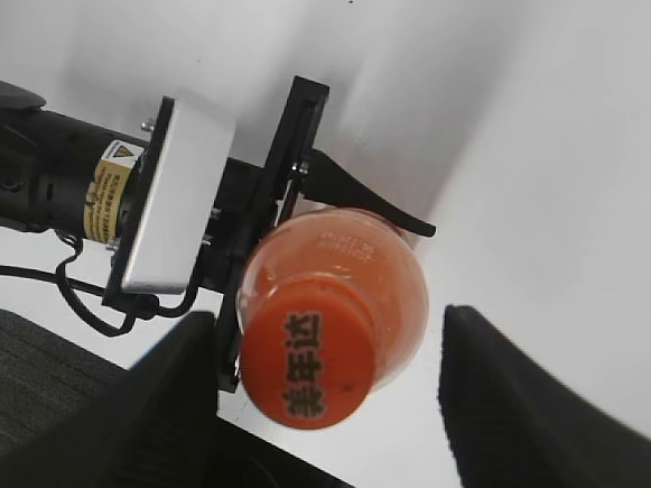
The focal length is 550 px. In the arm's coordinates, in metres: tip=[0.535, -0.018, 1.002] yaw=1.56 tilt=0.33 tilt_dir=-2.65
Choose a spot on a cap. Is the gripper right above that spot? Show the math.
Cap: at (307, 368)
Spot straight below the gripper: (330, 350)
Gap right in the picture ≈ -0.003 m
Gap up in the picture ≈ 0.000 m
Picture right, in the arm's axes = (cos(yaw), sin(yaw)) = (cos(1.56), sin(1.56)) = (0.011, 1.000)
Picture up, in the arm's axes = (-sin(yaw), cos(yaw)) = (-1.000, 0.011)
Move = gap right × picture right + gap up × picture up = -0.003 × (0.011, 1.000) + 0.000 × (-1.000, 0.011) = (0.000, -0.003) m
Target = tip + move = (0.535, -0.018) + (0.000, -0.003) = (0.535, -0.021) m
Distance to move = √(0.000² + (-0.003)²) = 0.003 m
Lined up (within 0.02 m)? 0.003 < 0.02, so yes
